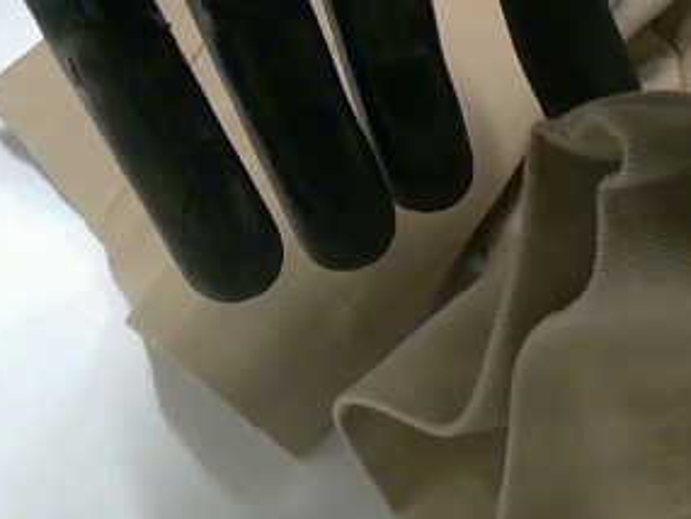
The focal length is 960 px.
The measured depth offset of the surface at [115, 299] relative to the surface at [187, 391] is 0.037 m.
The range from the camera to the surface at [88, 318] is 0.280 m.
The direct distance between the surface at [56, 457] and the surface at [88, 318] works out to 0.050 m.
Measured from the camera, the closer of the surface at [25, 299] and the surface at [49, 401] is the surface at [49, 401].
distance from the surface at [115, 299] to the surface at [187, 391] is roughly 0.050 m
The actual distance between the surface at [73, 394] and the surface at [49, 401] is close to 0.007 m.
